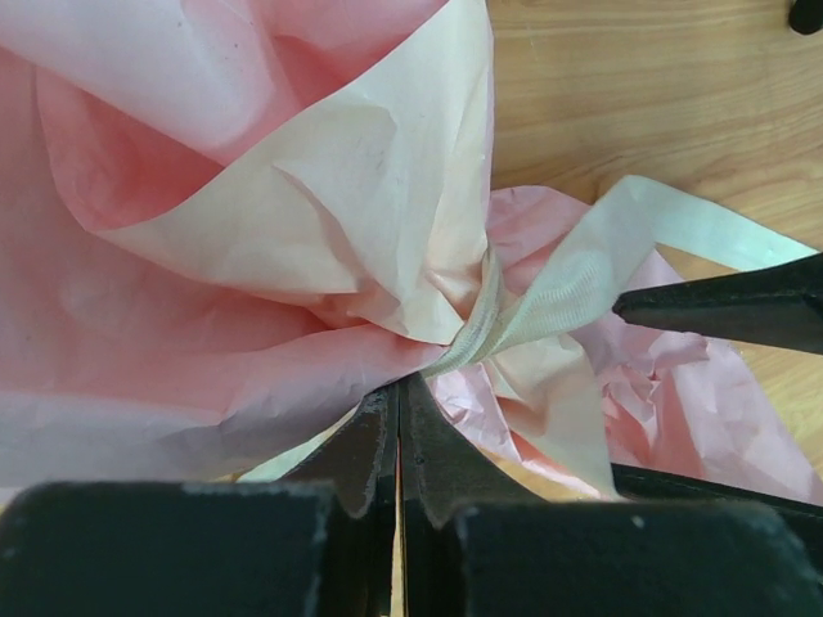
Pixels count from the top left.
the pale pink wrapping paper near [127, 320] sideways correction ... 0.08 meters to the left
